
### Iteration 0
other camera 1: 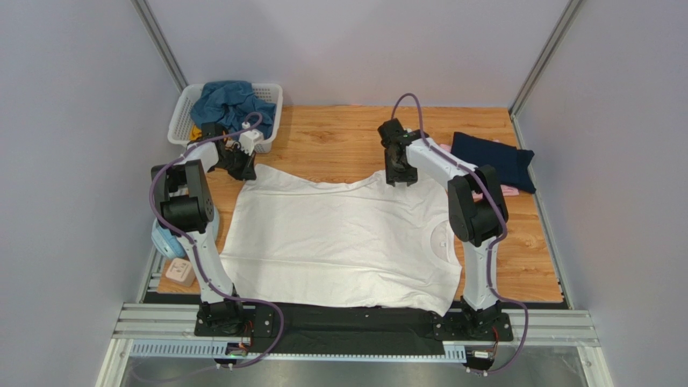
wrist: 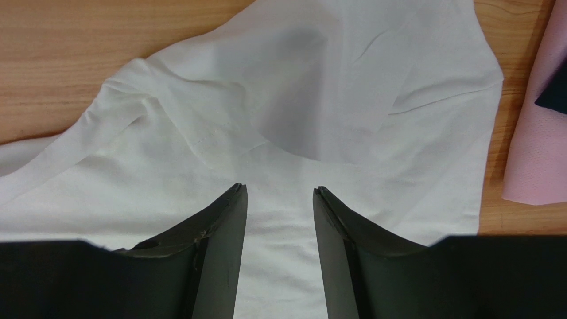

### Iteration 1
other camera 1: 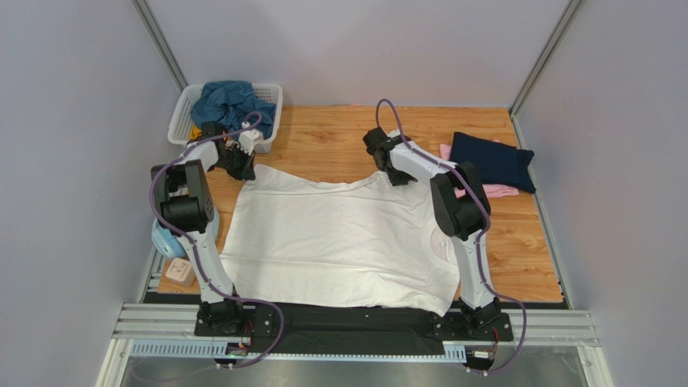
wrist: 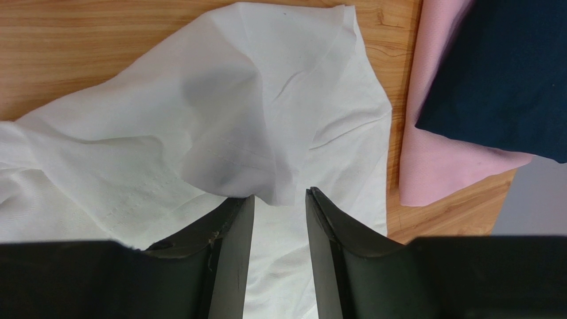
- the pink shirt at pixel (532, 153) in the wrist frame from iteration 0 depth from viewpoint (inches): 6.9
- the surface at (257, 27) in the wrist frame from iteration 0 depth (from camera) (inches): 5.5
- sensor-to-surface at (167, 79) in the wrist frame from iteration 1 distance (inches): 4.4
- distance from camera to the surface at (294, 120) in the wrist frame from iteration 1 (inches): 6.1
